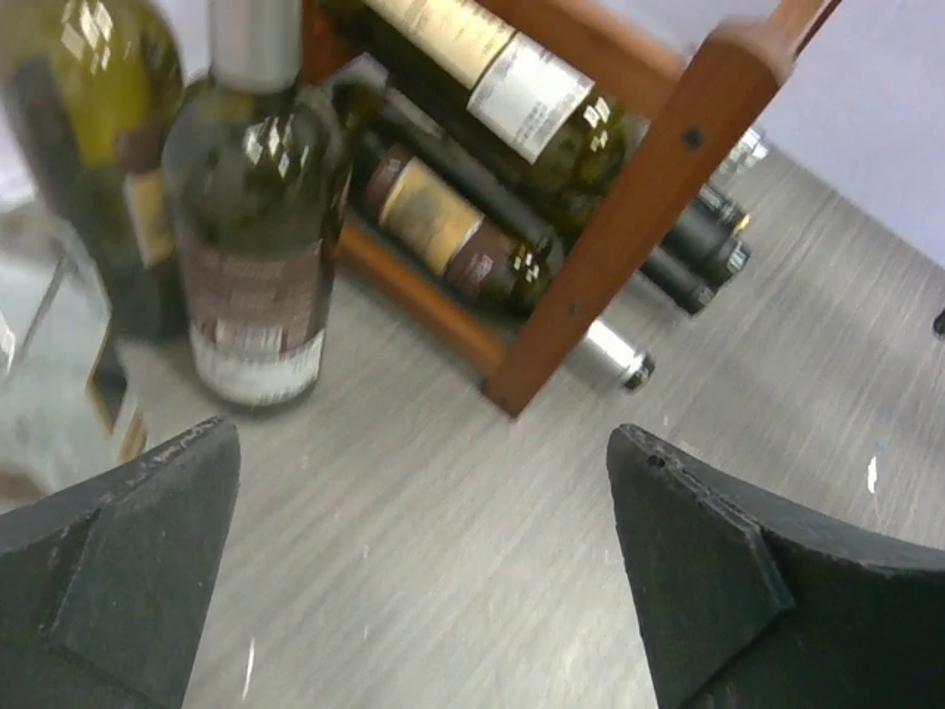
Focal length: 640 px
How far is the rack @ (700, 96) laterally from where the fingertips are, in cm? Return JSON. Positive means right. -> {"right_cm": 9.6}
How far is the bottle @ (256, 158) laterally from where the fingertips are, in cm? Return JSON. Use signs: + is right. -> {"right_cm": -5.8}
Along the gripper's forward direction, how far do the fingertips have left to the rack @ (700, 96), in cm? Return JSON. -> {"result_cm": 12.9}
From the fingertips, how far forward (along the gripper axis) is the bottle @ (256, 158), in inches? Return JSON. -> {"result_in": 4.4}
